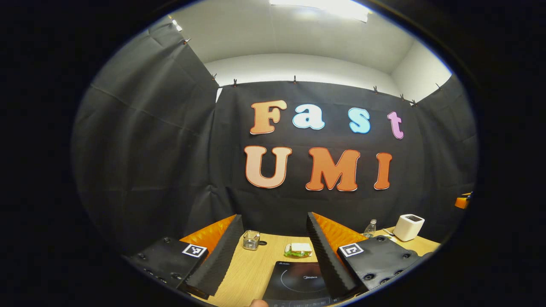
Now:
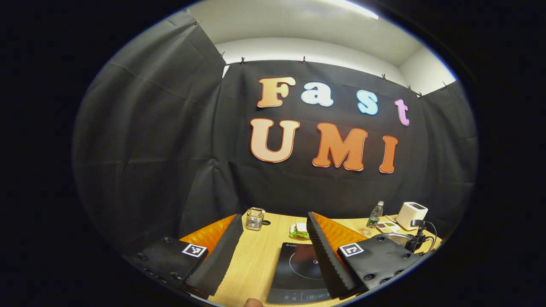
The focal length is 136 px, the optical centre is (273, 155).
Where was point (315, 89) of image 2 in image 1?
[306, 112]
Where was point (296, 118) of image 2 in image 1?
[288, 144]
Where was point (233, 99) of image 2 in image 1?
[227, 126]
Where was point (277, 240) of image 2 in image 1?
[272, 259]
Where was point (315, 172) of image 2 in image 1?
[309, 195]
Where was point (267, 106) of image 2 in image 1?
[259, 133]
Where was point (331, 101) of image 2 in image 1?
[322, 124]
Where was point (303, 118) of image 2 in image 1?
[295, 143]
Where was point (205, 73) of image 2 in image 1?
[198, 100]
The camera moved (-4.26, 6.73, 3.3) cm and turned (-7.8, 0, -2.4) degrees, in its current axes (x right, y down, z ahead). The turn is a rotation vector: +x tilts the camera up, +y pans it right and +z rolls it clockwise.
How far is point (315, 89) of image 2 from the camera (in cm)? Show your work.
Match in image 1: (306, 112)
Lens distortion: too large to triangulate
Estimated depth ≈ 83.4 cm
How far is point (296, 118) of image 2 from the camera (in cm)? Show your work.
Match in image 1: (288, 144)
Lens distortion: too large to triangulate
Estimated depth ≈ 84.2 cm
